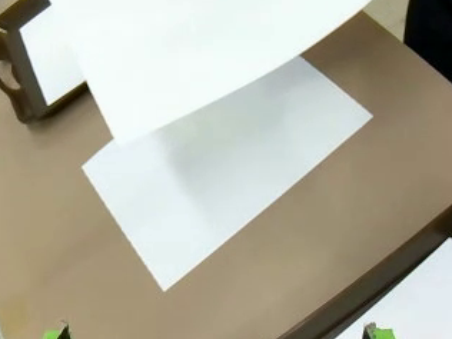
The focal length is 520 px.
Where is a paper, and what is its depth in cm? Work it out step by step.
Pixel: (186, 186)
Edges: (121, 230), (316, 70)
Apparent span = sqrt((316 - 121)**2 + (230 - 70)**2) = 252 px
Actual span ~ 29.4 cm
Distance from the camera = focal length * actual span / apparent span = 520 * 29.4 / 252 = 60.7 cm
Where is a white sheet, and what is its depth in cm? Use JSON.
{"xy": [195, 16], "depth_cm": 46.6}
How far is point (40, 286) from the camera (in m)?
0.590
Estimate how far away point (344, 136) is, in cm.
54.5
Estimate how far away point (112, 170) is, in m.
0.623
